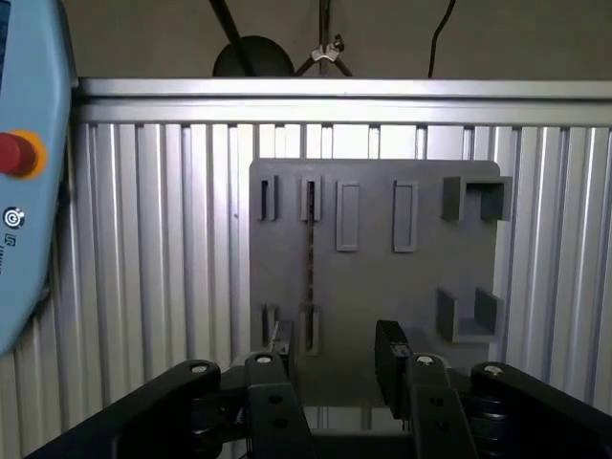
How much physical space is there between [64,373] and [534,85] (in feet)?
1.58

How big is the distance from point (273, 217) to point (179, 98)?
0.13 metres

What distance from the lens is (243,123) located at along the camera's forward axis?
0.32m

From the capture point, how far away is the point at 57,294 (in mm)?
334

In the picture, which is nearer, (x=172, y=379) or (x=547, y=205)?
(x=172, y=379)

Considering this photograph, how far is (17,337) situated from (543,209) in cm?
45.3

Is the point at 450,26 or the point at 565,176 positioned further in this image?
the point at 450,26

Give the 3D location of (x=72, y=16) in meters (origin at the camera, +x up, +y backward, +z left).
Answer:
(0.613, -1.056, 0.663)

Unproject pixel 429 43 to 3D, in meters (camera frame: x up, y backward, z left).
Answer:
(0.528, -1.041, -0.342)

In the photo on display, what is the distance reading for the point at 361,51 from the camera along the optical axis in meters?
1.05

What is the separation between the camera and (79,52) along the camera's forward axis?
1.06 metres

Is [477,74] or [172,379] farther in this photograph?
[477,74]

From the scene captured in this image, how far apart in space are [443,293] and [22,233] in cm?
33.6

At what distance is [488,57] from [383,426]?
105.9 cm

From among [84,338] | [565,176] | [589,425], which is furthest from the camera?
[84,338]

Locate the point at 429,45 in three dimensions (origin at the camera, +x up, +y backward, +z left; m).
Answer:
(0.523, -1.042, -0.343)

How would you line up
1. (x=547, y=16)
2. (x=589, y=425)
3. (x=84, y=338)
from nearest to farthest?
1. (x=589, y=425)
2. (x=84, y=338)
3. (x=547, y=16)

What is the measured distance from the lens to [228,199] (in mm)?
323

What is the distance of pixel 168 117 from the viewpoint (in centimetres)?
31.6

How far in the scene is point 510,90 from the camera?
1.012 feet

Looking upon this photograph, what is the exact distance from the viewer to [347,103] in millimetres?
313

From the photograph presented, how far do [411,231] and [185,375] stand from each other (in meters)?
0.24

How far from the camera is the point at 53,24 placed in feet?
0.89
